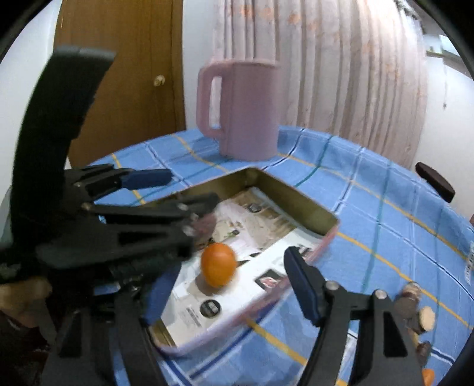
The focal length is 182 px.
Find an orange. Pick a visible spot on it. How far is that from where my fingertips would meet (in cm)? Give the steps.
Where the fingertips would meet: at (233, 253), depth ≈ 12.9 cm
Orange: at (218, 269), depth ≈ 14.7 cm
Ahead = object depth − fingertip depth = 14.7 − 12.9 = 1.8 cm
Right of the fingertips ≈ -1.2 cm
Down from the fingertips ≈ 1.9 cm
Total distance = √(ahead² + right² + down²) = √(1.8² + (-1.2)² + 1.9²) = 2.9 cm
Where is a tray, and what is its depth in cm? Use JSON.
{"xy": [296, 193], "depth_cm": 20.9}
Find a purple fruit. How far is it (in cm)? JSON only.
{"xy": [207, 223], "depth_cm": 18.0}
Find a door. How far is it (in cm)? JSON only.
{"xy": [125, 75], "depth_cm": 65.1}
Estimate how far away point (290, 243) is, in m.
0.200
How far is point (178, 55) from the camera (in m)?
0.707
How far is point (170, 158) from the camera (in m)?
0.358
